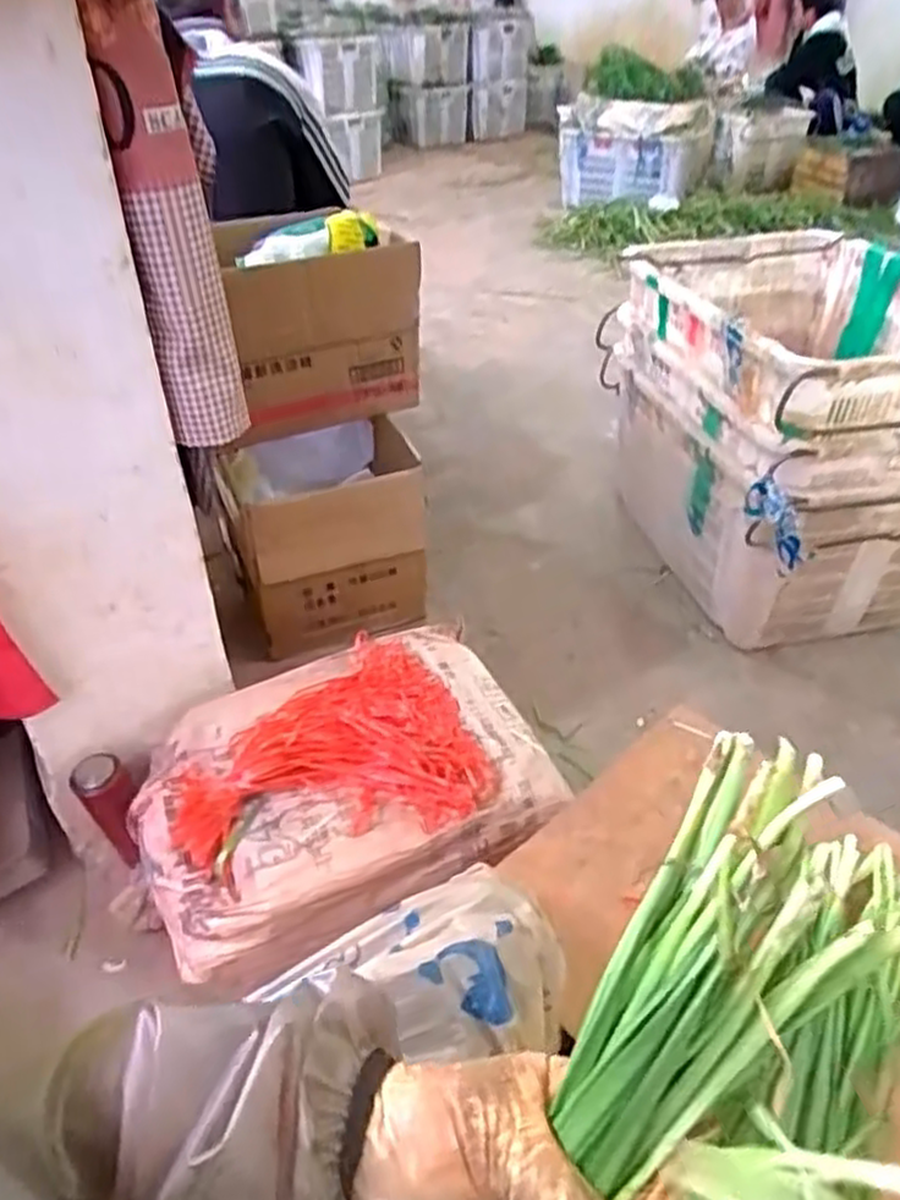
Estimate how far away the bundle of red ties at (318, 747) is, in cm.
98.6
